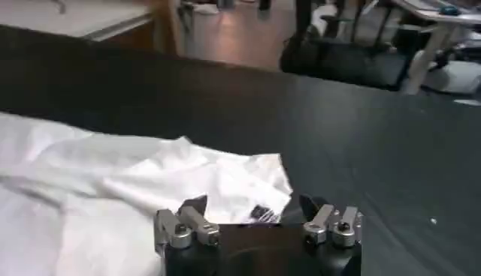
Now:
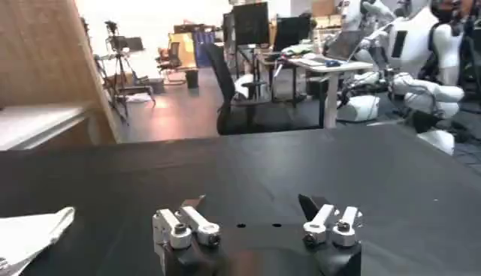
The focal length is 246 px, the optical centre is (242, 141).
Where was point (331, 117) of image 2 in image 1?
[417, 80]
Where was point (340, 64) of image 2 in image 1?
[460, 13]
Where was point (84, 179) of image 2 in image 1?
[139, 86]
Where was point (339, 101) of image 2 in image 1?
[435, 62]
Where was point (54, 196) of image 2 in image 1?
[109, 96]
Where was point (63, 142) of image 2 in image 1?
[128, 42]
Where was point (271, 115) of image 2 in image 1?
[345, 60]
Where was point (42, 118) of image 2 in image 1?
[111, 12]
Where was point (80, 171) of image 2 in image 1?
[137, 76]
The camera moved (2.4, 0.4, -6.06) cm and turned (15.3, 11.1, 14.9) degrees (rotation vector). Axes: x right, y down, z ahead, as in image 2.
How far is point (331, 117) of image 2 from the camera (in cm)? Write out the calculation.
In image 1: (417, 80)
Lens distortion: small
Corrected for the turn = (417, 80) rotated by (-15.3, -11.1, -14.9) degrees = (338, 118)
Shift in x = 338 - 331 = 7 px, too small to triangulate
Depth by eye ≈ 180.8 cm
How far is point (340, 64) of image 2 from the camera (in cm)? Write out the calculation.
In image 1: (460, 13)
Lens distortion: small
Corrected for the turn = (460, 13) rotated by (-15.3, -11.1, -14.9) degrees = (347, 63)
Shift in x = 347 - 340 = 7 px, too small to triangulate
Depth by eye ≈ 155.0 cm
